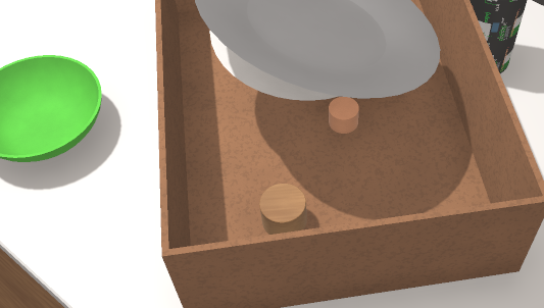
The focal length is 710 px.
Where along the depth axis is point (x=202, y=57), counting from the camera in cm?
81.2
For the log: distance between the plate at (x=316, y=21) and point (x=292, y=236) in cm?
23.9
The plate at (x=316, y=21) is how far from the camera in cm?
67.7
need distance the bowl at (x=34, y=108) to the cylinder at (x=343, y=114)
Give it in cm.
33.2
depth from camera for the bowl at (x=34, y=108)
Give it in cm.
78.1
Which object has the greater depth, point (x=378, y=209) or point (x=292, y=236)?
point (x=378, y=209)
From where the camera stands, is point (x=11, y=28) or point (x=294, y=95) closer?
point (x=294, y=95)
